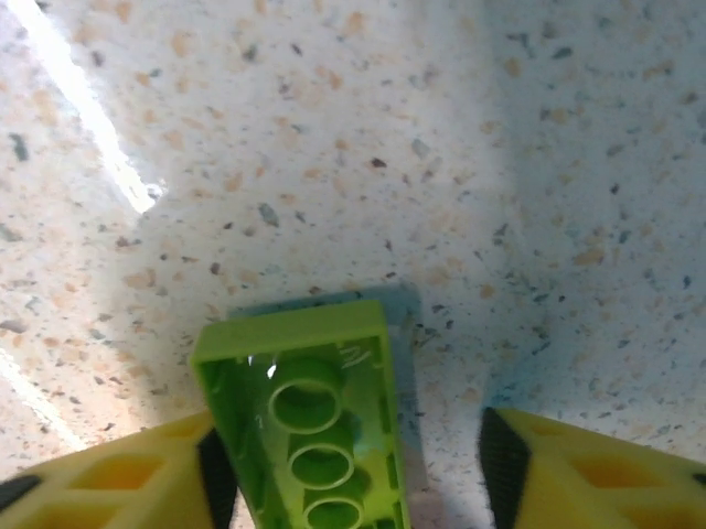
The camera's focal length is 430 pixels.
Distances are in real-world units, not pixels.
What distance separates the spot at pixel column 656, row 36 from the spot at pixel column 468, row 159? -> Approximately 0.032 m.
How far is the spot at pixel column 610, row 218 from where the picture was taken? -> Approximately 0.077 m.
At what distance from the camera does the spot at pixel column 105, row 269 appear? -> Approximately 0.075 m.
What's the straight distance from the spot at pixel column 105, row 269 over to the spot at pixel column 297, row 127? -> Approximately 0.042 m.
